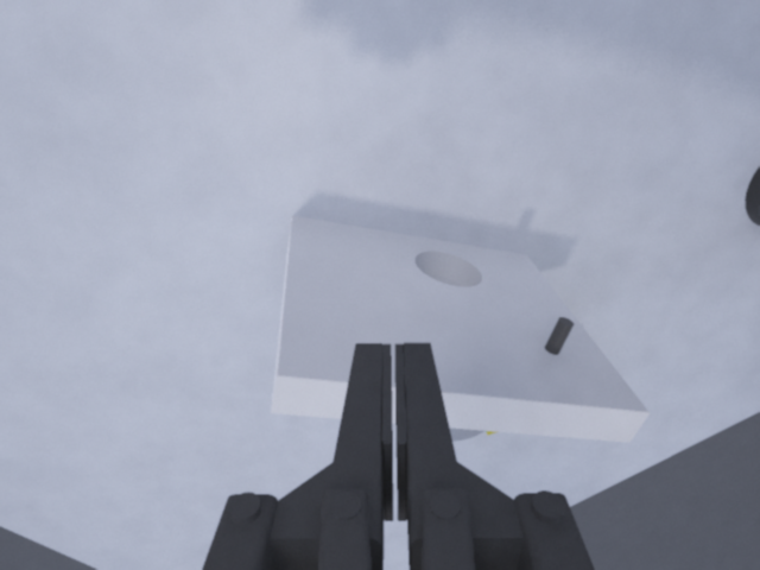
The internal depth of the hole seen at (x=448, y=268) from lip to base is 1 in.
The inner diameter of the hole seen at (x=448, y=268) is 2 in.
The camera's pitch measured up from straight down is 32°.
